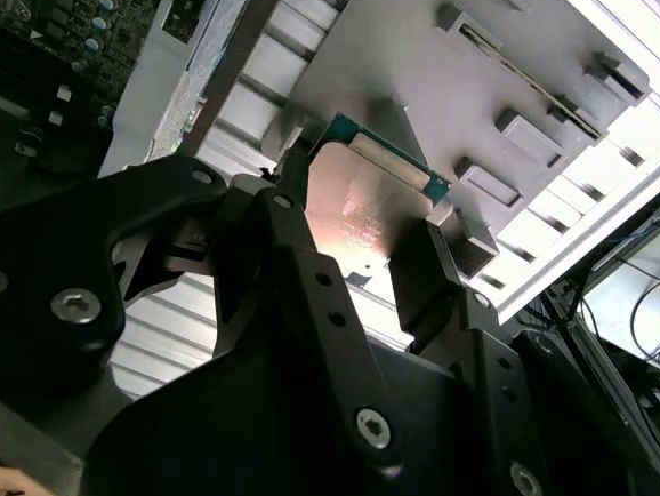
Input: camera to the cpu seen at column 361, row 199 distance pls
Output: I'd estimate 14.4 centimeters.
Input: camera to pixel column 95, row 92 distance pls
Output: I'd estimate 30.8 centimeters.
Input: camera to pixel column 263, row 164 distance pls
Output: I'd estimate 36.7 centimeters.
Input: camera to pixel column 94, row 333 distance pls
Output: I'd estimate 6.2 centimeters.
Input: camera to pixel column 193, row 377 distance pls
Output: I'd estimate 6.7 centimeters.
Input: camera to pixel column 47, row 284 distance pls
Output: I'd estimate 6.5 centimeters.
